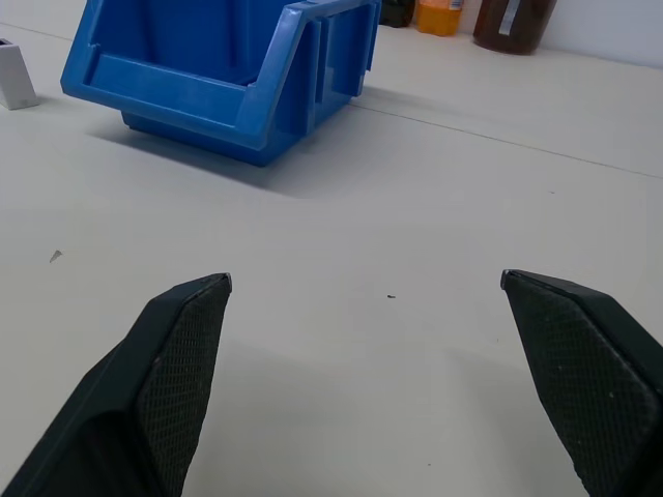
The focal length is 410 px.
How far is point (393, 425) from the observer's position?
0.375ft

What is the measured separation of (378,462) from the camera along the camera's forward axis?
0.348 ft

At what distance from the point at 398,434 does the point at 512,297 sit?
4.9 cm

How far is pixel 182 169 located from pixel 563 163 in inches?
9.22

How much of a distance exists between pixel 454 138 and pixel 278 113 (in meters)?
0.13

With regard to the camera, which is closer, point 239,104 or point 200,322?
point 200,322

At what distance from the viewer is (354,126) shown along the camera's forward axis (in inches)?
11.01

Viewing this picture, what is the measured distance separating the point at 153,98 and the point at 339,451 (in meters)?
0.18

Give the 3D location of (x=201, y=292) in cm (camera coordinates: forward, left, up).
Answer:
(8.4, 2.6, -0.8)

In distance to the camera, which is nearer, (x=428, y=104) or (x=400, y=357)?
(x=400, y=357)

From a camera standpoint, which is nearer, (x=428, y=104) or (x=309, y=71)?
(x=309, y=71)

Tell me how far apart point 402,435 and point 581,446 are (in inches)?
1.98

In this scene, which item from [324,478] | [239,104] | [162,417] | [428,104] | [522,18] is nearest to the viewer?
[162,417]

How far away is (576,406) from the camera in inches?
2.88

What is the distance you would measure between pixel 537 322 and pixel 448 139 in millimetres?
213

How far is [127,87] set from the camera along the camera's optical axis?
20.1cm

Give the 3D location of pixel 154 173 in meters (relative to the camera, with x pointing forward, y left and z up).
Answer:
(0.209, 0.089, 0.041)

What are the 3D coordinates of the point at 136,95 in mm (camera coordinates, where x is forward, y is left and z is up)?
(202, 95, 78)

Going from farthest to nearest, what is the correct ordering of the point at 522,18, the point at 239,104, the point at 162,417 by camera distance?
the point at 522,18
the point at 239,104
the point at 162,417

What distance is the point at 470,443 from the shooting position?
111 millimetres

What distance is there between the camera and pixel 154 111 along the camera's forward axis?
201 mm

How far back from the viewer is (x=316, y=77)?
0.694 feet

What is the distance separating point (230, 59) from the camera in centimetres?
29.5
